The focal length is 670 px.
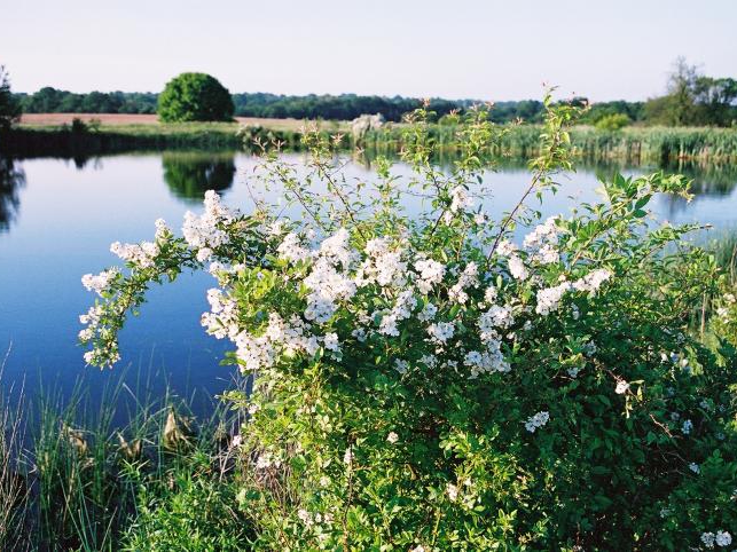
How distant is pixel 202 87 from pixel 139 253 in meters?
65.5

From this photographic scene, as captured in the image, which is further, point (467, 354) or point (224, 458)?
point (224, 458)

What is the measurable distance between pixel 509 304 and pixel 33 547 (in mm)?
3898

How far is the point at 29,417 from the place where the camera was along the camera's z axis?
6.31 m

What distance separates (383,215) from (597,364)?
1.42 m

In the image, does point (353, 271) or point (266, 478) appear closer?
point (353, 271)

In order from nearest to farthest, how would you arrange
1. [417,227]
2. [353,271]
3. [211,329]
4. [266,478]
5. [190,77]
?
[211,329] < [353,271] < [417,227] < [266,478] < [190,77]

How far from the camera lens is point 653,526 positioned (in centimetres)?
294

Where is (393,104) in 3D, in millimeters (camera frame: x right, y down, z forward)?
(2957, -20139, 78341)

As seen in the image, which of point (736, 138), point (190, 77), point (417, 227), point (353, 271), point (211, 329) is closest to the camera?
point (211, 329)

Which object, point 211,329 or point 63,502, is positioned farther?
point 63,502

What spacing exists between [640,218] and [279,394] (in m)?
1.81

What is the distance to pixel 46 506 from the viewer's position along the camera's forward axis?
4.84 m

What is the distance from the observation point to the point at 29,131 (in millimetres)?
40665

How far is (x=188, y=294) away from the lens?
37.4 feet

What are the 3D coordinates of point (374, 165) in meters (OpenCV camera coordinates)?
(0.04, -0.76, 4.59)

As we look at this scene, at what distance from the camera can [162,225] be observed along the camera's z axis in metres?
3.09

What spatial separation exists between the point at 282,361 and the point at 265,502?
1287 millimetres

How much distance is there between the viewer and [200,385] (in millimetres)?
7566

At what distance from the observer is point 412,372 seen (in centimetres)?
245

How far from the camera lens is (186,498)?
140 inches

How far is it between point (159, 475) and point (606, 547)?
3107 millimetres

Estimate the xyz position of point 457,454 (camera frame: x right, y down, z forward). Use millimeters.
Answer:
(343, 685, 2564)
